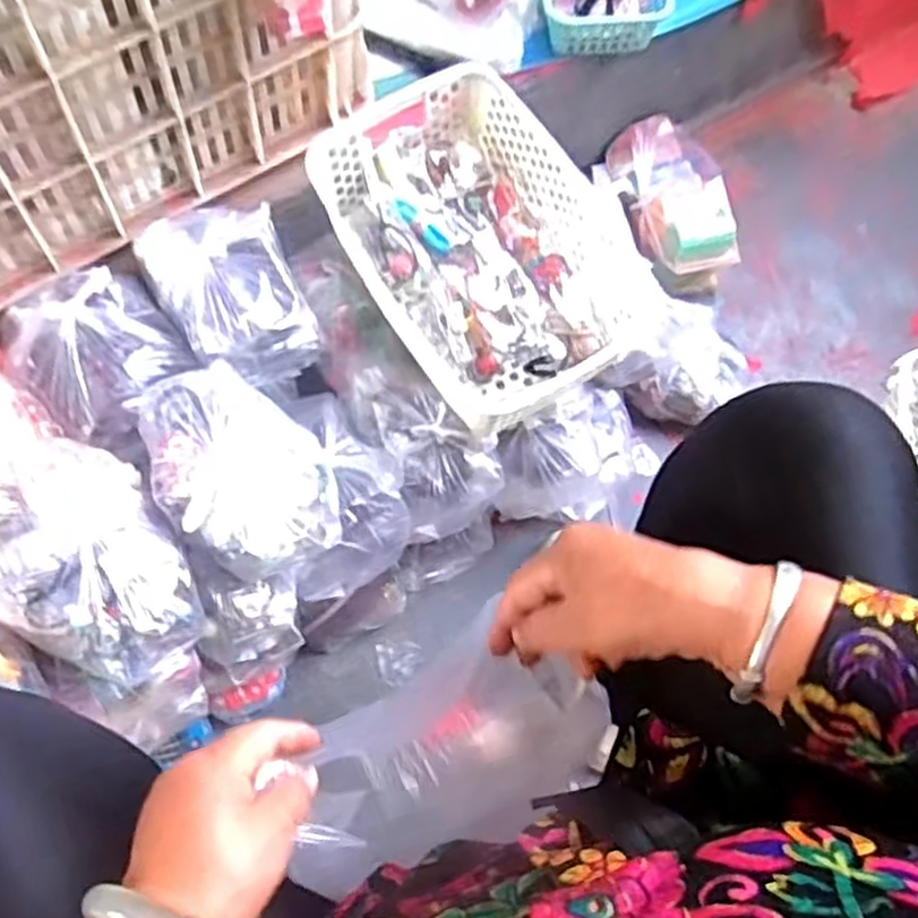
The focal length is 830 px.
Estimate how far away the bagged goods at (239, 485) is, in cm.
66.4
